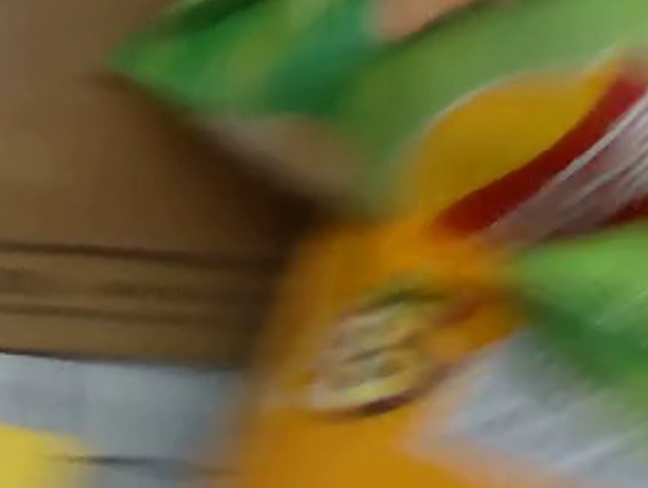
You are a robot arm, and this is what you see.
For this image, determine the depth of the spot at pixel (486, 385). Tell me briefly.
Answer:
Seen from the camera, the spot at pixel (486, 385) lies at a depth of 0.270 meters.
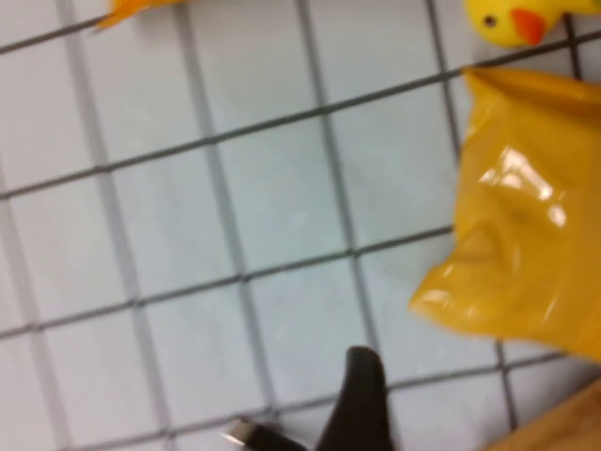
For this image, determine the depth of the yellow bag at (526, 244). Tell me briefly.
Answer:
Seen from the camera, the yellow bag at (526, 244) lies at a depth of 0.177 meters.
